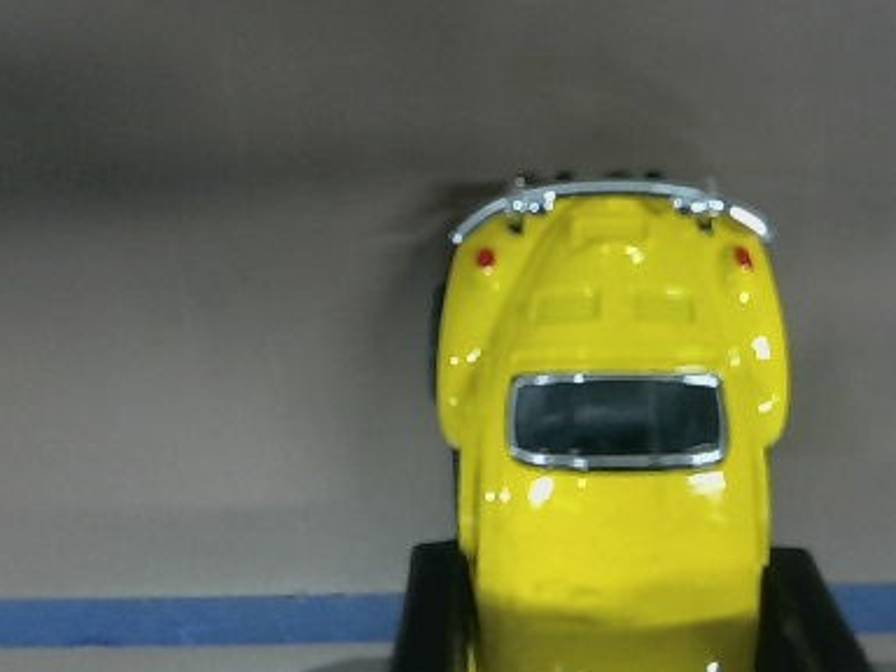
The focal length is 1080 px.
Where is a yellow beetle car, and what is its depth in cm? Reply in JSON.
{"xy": [614, 346], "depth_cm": 13.5}
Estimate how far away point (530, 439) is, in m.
0.134
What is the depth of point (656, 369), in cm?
13.5
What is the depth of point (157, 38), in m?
0.145
